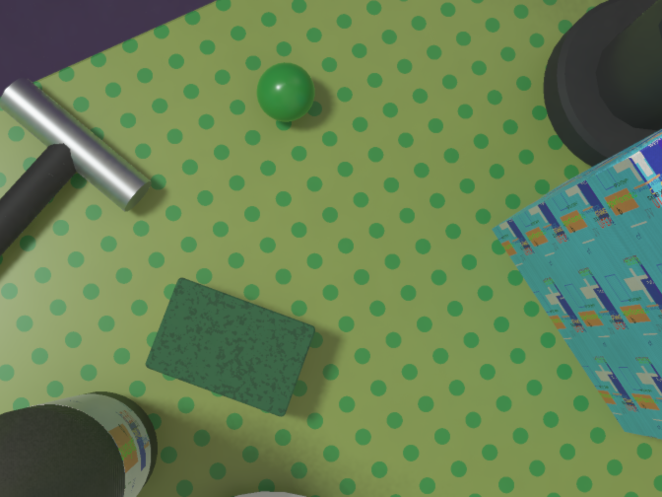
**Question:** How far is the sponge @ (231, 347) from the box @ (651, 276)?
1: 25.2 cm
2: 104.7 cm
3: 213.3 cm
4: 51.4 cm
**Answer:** 1: 25.2 cm

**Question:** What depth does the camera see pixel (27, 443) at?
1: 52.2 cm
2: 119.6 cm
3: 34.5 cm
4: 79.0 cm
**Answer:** 3: 34.5 cm

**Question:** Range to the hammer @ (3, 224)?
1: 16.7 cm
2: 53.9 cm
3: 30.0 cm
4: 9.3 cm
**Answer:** 2: 53.9 cm

